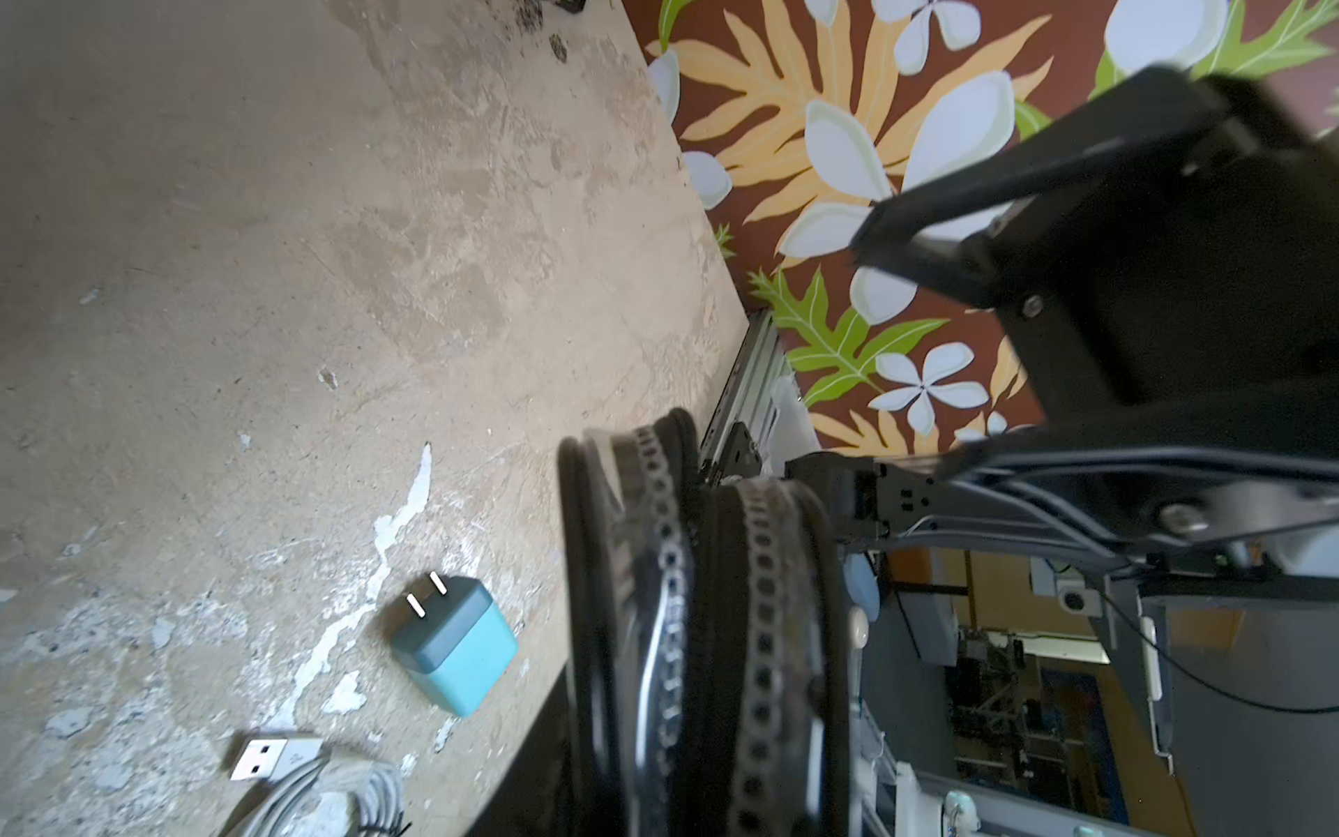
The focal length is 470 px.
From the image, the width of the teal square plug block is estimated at 2.3 in.
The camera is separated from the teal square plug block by 8.5 in.
